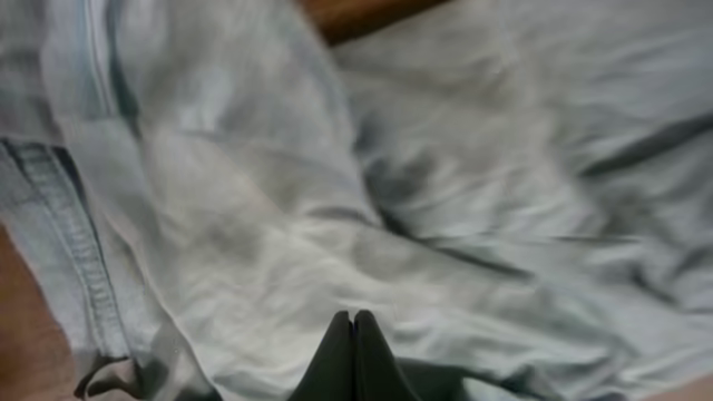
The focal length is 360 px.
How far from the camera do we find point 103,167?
112 millimetres

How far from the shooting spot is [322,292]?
0.443ft

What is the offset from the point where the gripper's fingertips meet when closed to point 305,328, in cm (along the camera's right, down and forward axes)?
(-1.9, 1.4, 4.2)

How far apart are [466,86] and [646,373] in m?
0.162

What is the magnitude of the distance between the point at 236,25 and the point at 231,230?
6.5 cm

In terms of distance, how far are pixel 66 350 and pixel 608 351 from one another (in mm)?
219

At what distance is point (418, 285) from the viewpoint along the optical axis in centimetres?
13.9

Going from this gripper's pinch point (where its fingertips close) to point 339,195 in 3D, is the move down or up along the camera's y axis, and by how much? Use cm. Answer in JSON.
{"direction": "up", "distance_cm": 3.6}

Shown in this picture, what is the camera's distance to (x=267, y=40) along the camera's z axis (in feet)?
0.361

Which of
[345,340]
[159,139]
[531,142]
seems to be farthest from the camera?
[531,142]

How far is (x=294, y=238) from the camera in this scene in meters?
0.128

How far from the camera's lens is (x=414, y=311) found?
5.50 inches

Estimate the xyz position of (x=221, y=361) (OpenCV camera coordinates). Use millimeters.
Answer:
(-51, 60, 135)

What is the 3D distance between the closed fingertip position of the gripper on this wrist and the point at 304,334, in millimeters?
49

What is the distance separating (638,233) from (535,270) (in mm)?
47

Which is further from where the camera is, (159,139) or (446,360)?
(446,360)

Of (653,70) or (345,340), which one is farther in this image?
(653,70)

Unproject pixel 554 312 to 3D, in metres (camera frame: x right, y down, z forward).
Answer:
(0.081, 0.046, 0.149)

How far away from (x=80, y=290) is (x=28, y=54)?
0.075 m

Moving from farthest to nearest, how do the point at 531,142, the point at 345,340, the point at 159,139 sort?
the point at 531,142
the point at 159,139
the point at 345,340

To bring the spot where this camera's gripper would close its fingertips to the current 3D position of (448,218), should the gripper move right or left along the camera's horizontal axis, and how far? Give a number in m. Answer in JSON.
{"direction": "right", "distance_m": 0.035}

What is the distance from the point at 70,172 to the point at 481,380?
0.170 m

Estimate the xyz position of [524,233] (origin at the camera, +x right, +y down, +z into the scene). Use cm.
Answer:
(6.7, 1.3, 14.5)

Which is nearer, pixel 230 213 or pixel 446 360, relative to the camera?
pixel 230 213

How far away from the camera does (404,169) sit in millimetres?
130

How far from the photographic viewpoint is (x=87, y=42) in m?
0.101

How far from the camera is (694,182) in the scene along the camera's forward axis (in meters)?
0.149
